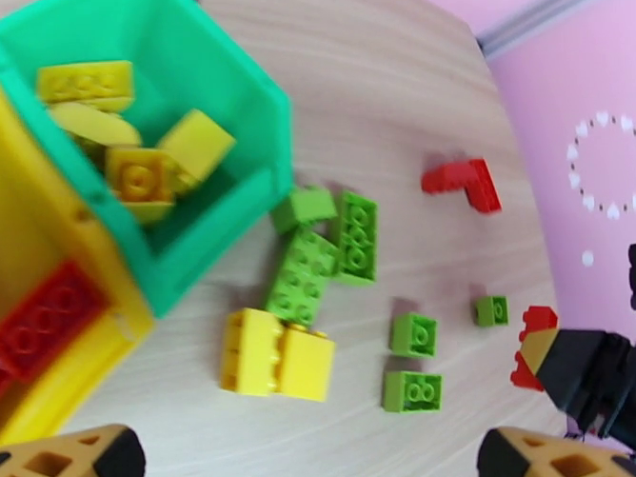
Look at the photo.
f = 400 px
### If you trim the photo inward from its left edge, which gets cut off first, the red lego near 65,303 or the yellow brick near 252,331?
[A] the yellow brick [B] the red lego
[B]

### If you edit the photo so the red lego near 65,303 and the yellow brick near 252,331 trade places, would the red lego near 65,303 then be on the right or left of the yellow brick near 252,331?
[A] left [B] right
[B]

